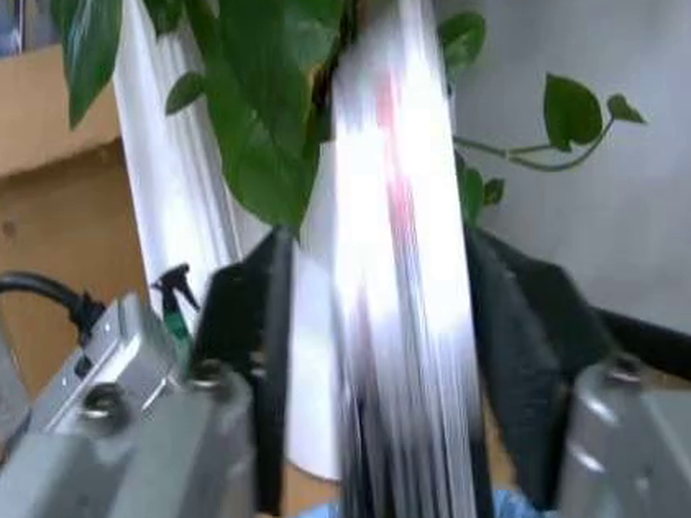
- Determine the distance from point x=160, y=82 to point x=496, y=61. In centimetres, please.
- approx 65.0 cm
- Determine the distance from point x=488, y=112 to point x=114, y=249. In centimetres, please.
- approx 84.8 cm
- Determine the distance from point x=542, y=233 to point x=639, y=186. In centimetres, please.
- approx 19.4 cm
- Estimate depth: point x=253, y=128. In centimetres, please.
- Point x=253, y=128 sits about 62.4 cm away.
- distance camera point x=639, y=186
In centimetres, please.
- About 90.0 cm from the camera.
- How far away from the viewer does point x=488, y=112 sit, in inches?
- Looks like 42.2 in.
